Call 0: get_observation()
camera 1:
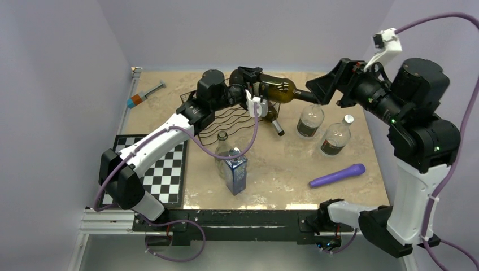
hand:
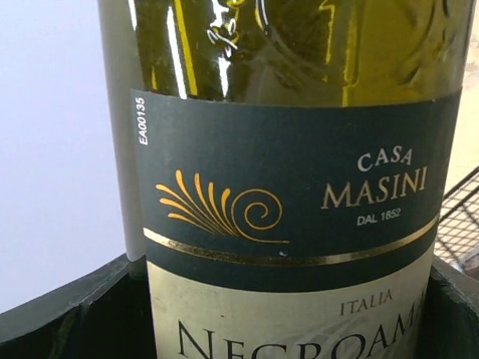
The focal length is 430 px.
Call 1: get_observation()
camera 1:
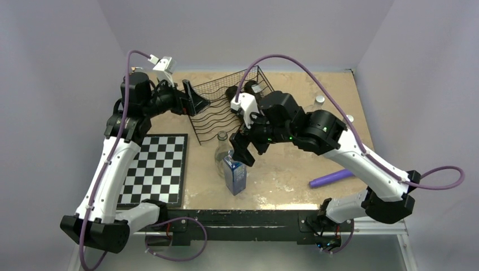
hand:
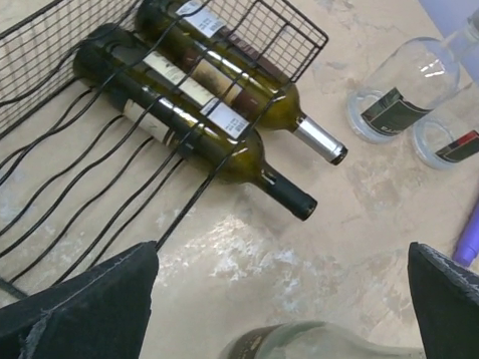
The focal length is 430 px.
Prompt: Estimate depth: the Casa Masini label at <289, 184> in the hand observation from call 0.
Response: 0.069 metres

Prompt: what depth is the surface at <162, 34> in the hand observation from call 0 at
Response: 0.071 metres

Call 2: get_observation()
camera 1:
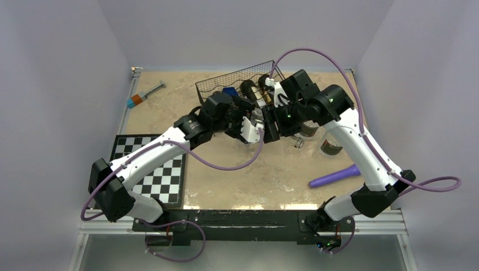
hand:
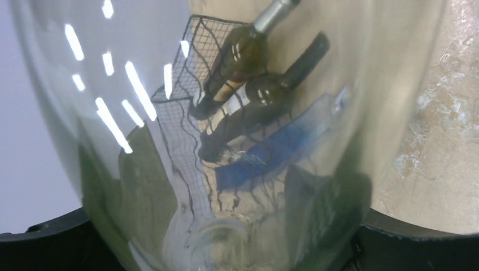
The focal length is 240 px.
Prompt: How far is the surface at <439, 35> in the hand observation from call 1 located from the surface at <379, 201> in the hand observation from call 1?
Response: 0.409 metres

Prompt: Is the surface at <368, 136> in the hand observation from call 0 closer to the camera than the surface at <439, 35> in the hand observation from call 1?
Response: yes

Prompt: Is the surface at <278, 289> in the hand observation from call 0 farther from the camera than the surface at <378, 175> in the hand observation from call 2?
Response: no

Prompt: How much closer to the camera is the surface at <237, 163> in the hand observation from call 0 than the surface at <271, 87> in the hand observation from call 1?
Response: 0.431 metres

